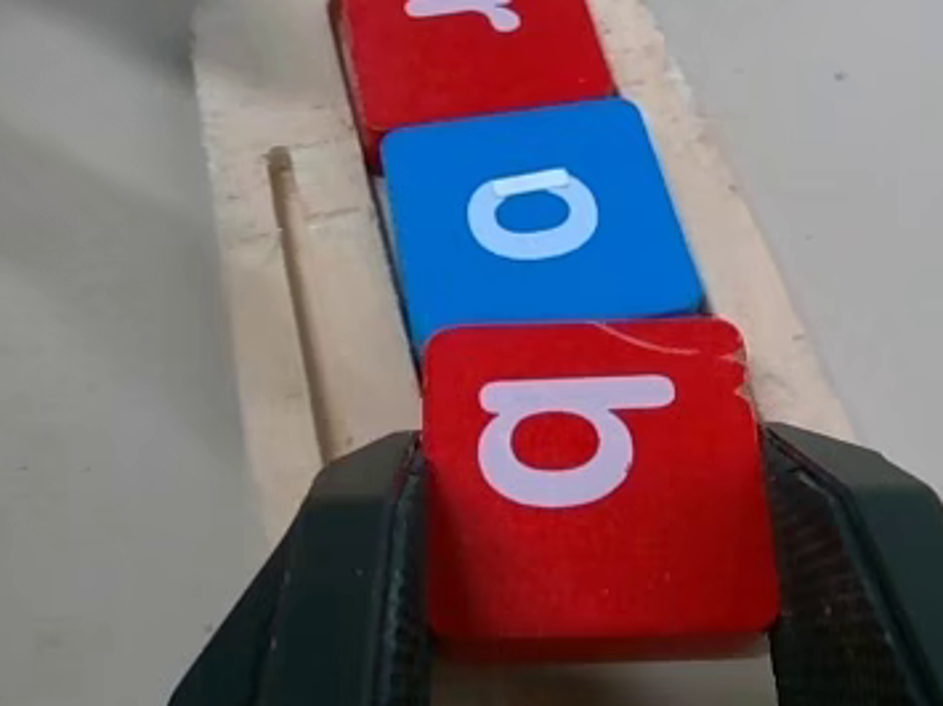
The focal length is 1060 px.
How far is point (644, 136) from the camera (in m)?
0.115
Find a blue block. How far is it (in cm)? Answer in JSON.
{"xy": [532, 216], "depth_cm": 11.0}
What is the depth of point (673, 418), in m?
0.096
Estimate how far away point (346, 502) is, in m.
0.081
